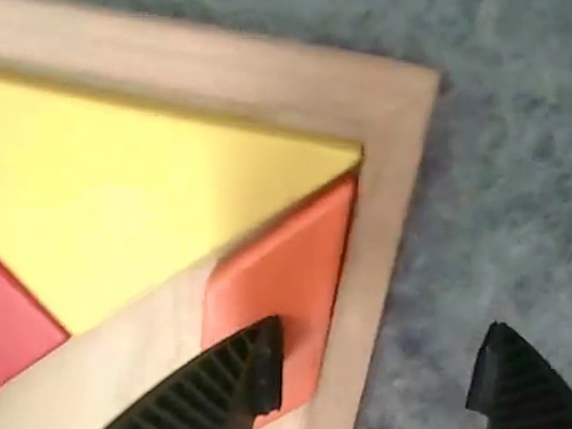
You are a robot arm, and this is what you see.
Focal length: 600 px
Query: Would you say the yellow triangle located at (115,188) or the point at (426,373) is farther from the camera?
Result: the point at (426,373)
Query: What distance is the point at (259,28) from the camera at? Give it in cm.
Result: 10.8 cm
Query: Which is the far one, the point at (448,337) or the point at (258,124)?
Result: the point at (448,337)
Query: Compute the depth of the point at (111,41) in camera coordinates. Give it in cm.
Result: 10.2 cm
